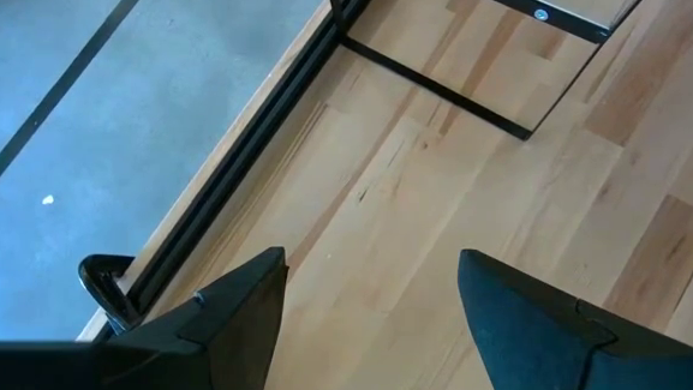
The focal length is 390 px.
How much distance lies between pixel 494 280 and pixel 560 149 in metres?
0.298

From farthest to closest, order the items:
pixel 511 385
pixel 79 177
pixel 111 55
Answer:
1. pixel 111 55
2. pixel 79 177
3. pixel 511 385

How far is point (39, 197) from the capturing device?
1384 millimetres

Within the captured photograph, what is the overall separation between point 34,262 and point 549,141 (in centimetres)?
162.8

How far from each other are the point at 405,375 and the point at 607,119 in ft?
0.911

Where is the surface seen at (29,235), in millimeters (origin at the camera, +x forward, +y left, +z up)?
(1355, 1123, -145)

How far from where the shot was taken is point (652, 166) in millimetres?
321

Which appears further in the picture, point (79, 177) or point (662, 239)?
point (79, 177)

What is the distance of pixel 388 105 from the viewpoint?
36.9 cm

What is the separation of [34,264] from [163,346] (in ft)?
5.470

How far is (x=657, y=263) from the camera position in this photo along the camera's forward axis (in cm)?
30.3

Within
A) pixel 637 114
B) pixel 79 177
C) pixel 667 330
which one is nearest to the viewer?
pixel 667 330

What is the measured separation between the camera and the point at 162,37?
147.1 cm

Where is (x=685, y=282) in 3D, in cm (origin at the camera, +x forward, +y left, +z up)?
(29.8, -26.2, -6.8)

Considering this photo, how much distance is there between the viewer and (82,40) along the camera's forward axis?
1.523 meters

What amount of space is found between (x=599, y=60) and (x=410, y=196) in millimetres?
211

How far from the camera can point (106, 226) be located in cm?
132.2

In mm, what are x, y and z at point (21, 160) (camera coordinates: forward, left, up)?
(1433, 1216, 130)

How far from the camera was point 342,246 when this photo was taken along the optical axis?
1.122 ft

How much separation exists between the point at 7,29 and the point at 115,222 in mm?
1018

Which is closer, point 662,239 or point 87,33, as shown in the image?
point 662,239

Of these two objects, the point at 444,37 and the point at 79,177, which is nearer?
the point at 444,37

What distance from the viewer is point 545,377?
70mm
